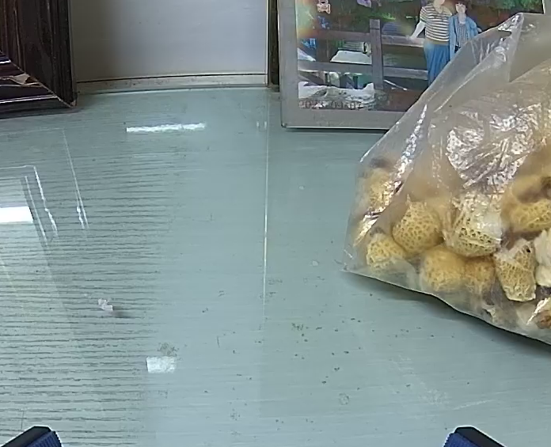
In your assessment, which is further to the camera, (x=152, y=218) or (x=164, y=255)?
(x=152, y=218)

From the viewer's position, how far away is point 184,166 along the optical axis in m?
0.302

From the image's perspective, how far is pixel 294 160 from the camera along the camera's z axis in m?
0.308

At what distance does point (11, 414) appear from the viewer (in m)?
0.163

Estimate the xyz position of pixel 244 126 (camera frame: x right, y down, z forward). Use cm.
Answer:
(-1.8, -5.8, 34.6)

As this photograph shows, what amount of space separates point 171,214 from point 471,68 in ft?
0.466

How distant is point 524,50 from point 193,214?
15.5 centimetres

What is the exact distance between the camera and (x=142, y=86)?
0.407 m

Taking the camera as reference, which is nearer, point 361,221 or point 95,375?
point 95,375

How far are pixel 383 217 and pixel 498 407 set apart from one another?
0.253ft

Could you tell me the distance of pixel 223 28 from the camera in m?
0.423

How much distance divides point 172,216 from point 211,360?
9.2cm

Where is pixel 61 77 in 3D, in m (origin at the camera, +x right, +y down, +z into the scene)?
(-0.136, -0.097, 0.357)

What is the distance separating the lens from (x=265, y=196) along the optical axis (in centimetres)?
27.6

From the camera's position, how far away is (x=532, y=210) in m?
0.178

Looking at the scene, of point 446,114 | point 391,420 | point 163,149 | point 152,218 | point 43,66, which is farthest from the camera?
point 43,66

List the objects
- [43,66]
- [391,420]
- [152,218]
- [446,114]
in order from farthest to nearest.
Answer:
[43,66]
[152,218]
[446,114]
[391,420]

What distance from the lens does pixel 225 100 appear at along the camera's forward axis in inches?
15.09

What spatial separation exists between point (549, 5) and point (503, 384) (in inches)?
11.41

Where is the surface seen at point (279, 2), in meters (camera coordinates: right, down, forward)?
(0.003, -0.135, 0.342)

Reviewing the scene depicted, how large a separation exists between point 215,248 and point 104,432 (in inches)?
3.85

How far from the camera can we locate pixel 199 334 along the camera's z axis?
7.75 inches

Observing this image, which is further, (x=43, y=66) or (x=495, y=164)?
(x=43, y=66)
